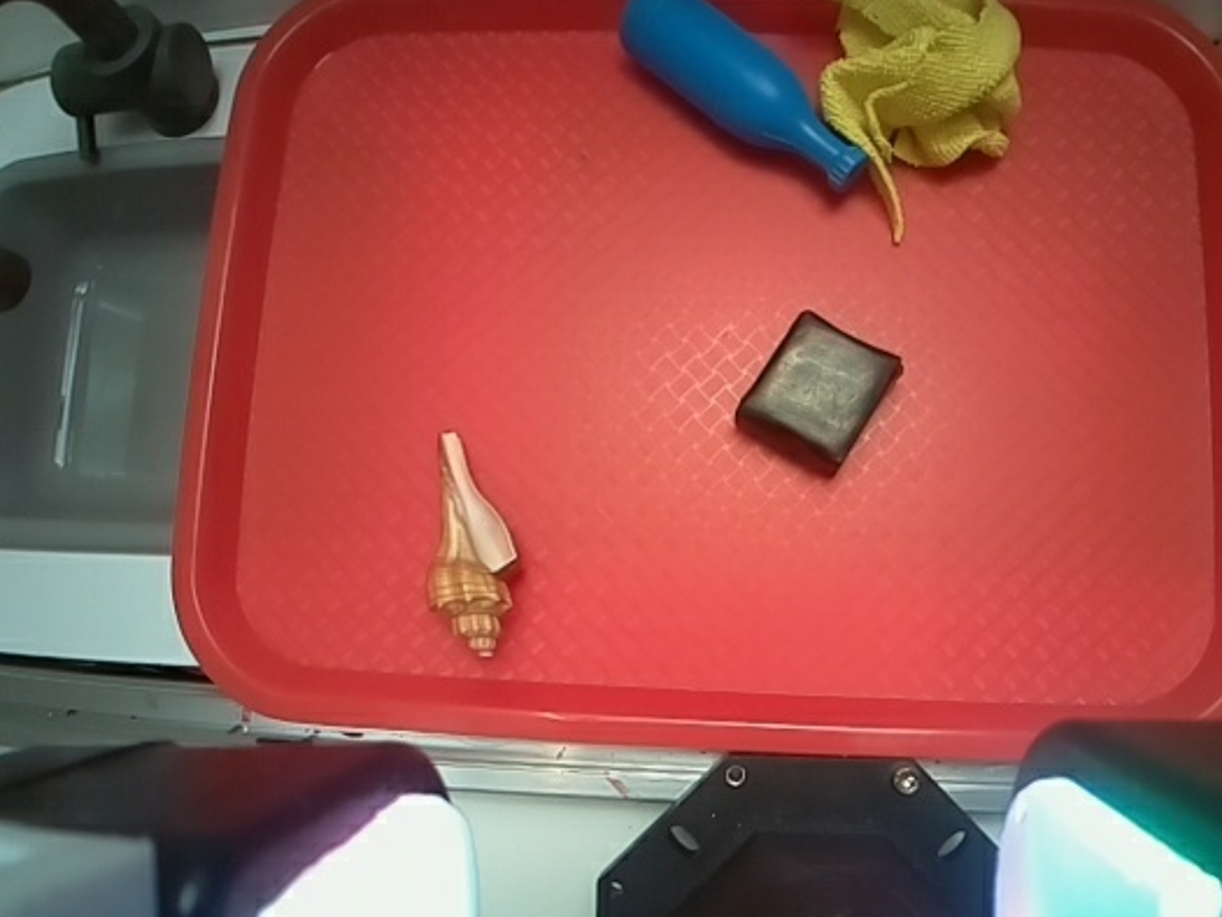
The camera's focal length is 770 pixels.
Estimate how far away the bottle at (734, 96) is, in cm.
27.4
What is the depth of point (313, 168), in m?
0.311
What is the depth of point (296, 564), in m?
0.296
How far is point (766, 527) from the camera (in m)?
0.290
